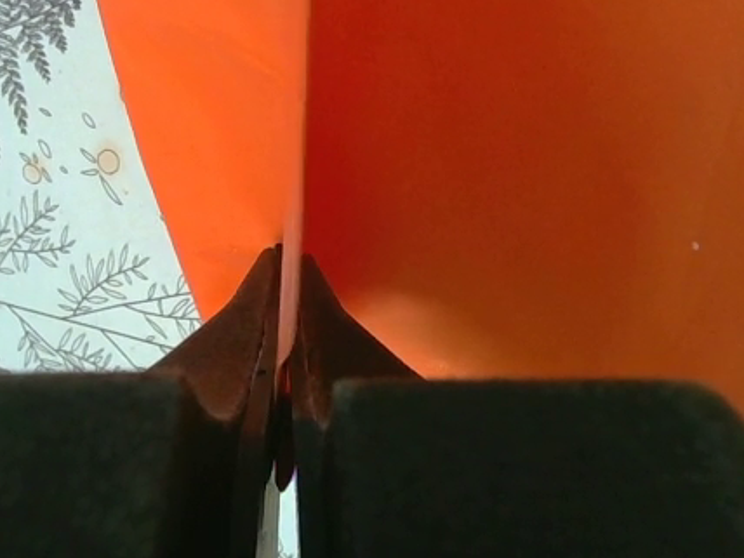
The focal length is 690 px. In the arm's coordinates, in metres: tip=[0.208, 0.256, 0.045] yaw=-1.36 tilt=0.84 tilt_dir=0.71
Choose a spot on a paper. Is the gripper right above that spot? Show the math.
Paper: at (571, 80)
Where the gripper would land: (342, 241)
Error right in the image ≈ 0.052 m
Error up in the image ≈ 0.041 m
Image right, in the arm's axes = (cos(yaw), sin(yaw)) = (cos(-1.36), sin(-1.36)) = (0.209, -0.978)
Image up, in the arm's axes = (-sin(yaw), cos(yaw)) = (0.978, 0.209)
Move = error right × image right + error up × image up = 0.052 × (0.209, -0.978) + 0.041 × (0.978, 0.209) = (0.051, -0.042) m
New position = tip + move = (0.208, 0.256) + (0.051, -0.042) = (0.259, 0.214) m
Length of the move = √(0.051² + (-0.042)²) = 0.066 m
Lined up (within 0.02 m)? 0.066 ≥ 0.02, so no
